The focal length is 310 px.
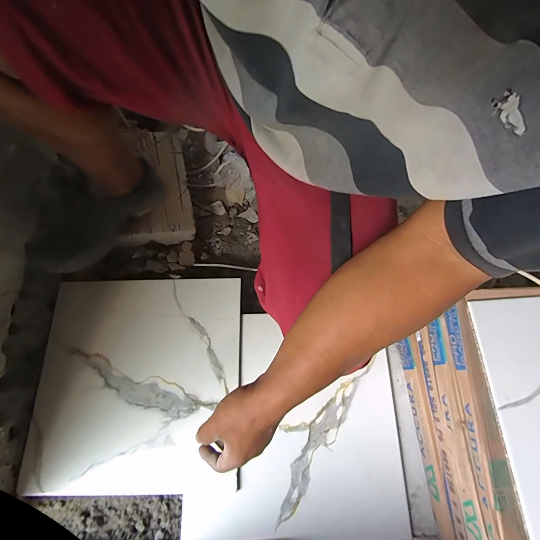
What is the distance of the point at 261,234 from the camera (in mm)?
442

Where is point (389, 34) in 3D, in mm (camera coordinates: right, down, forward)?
(61, -121, 158)

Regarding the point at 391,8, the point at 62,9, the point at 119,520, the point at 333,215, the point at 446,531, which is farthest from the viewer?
the point at 119,520

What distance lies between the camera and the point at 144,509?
585mm

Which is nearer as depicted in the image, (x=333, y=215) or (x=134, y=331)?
(x=333, y=215)

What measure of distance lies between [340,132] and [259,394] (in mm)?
270

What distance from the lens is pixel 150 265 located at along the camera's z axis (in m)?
0.717

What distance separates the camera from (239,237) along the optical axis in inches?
30.88

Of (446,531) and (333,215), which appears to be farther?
(446,531)

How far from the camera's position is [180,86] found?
1.130 feet

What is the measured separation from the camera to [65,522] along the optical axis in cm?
58.3

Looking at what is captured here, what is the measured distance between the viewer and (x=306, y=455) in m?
0.576

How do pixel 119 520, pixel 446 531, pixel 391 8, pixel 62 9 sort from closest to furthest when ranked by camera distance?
pixel 391 8
pixel 62 9
pixel 446 531
pixel 119 520

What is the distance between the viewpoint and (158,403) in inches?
23.74

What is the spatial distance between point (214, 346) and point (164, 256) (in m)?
0.248

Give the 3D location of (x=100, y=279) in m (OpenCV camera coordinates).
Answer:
(-0.386, 0.021, 0.697)

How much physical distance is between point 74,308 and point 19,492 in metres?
0.345

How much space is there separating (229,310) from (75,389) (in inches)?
13.46

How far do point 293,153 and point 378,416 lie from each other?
1.730ft

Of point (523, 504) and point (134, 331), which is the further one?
point (134, 331)

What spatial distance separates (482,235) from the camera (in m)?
0.218

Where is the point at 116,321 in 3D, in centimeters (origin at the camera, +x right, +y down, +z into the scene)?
(-33.5, 11.2, 67.0)

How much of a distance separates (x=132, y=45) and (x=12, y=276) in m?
0.490
